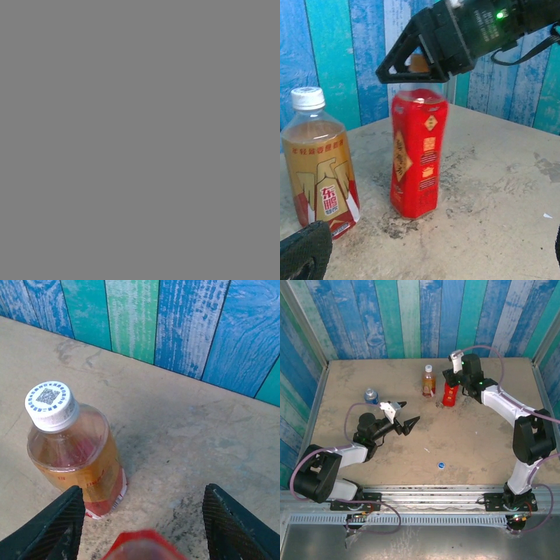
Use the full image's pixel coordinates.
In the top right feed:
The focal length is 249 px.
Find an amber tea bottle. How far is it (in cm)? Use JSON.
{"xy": [319, 175], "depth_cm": 26.6}
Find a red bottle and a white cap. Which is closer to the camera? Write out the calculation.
Red bottle: at (419, 153), depth ≈ 30.7 cm
White cap: at (307, 97), depth ≈ 24.5 cm
Compare the depths: 24.5 < 30.7
Closer: white cap
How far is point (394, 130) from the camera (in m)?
0.31
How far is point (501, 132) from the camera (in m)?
0.66
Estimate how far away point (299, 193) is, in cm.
27.8
